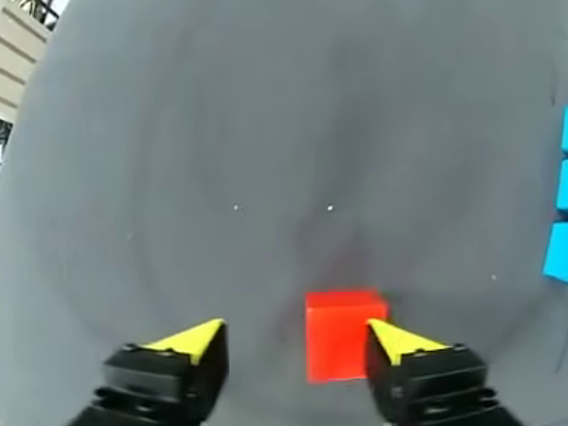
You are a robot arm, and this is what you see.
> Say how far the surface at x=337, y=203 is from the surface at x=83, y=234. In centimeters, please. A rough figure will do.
13 centimeters
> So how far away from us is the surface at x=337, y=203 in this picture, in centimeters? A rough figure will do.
About 14 centimeters from the camera.
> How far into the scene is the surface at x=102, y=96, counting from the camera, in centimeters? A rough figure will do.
The camera is 15 centimeters from the surface at x=102, y=96.
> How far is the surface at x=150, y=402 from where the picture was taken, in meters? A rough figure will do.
That's 0.07 meters.
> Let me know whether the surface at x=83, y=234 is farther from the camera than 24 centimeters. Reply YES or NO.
NO
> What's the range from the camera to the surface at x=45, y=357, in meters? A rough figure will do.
Maybe 0.15 meters.
